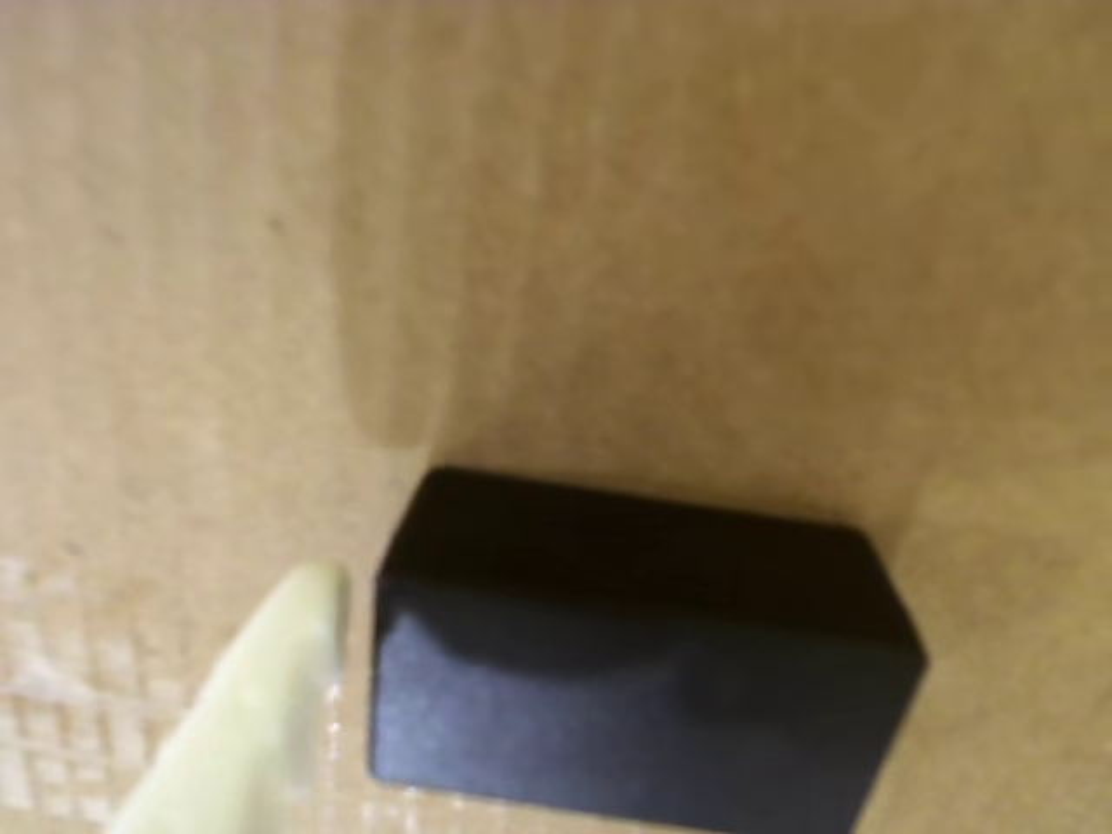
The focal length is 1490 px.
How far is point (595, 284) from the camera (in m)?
0.10
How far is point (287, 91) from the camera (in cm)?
9.7
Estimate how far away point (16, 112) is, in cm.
10.1
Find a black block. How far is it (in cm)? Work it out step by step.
Location: (643, 668)
Edge pixels: (376, 619), (911, 700)
Span in the image = sqrt((911 - 376)^2 + (700 - 619)^2) = 541 px
Actual span: about 3.5 cm
Depth = focal length * actual span / span in the image = 1490 * 3.5 / 541 = 9.6 cm
